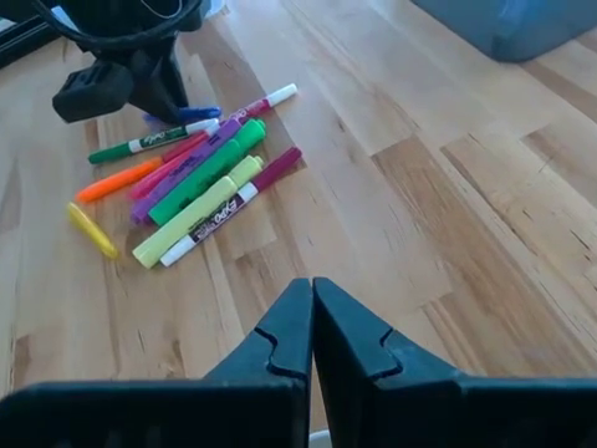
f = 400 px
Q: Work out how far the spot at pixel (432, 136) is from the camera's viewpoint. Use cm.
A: 30.3
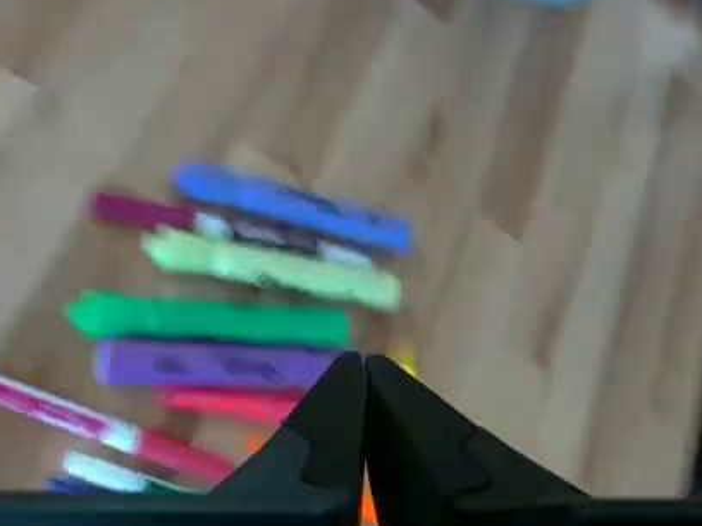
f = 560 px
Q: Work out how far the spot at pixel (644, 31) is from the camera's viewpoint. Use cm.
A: 44.4
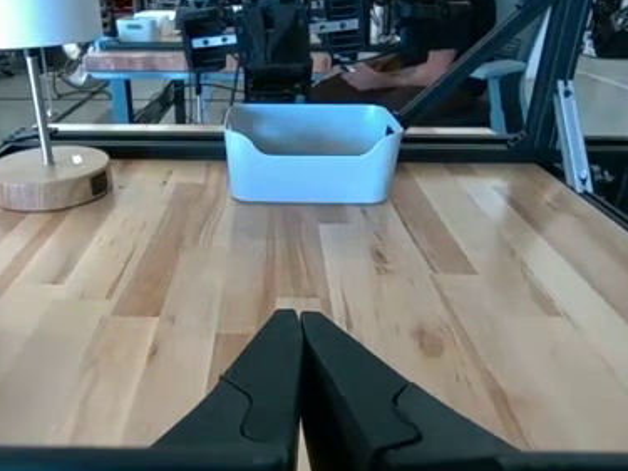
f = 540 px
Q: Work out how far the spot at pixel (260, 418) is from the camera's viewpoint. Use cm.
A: 6.3
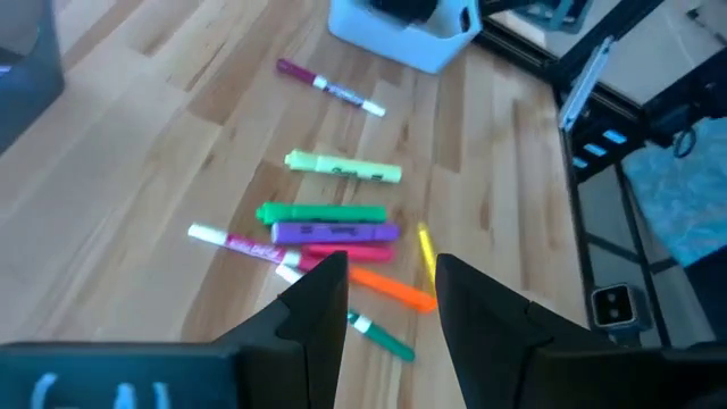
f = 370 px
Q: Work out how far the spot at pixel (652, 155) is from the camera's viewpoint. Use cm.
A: 227.2
